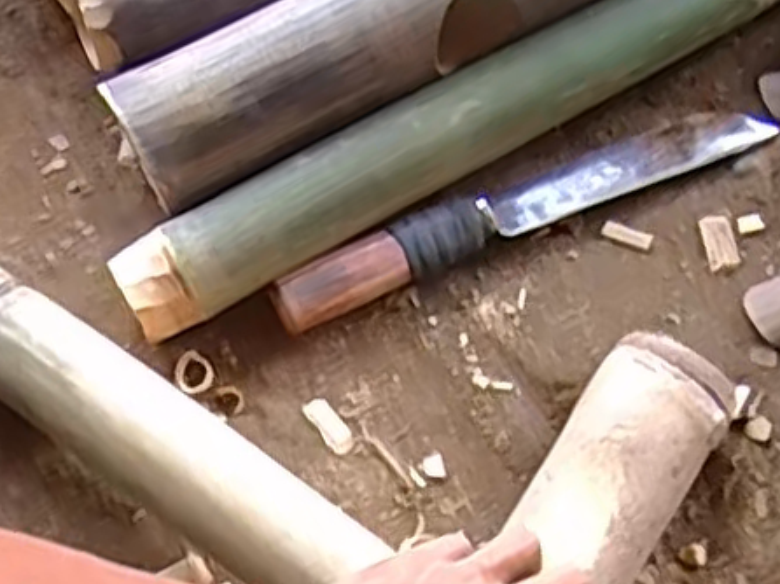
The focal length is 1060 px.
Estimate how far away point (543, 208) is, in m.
0.645
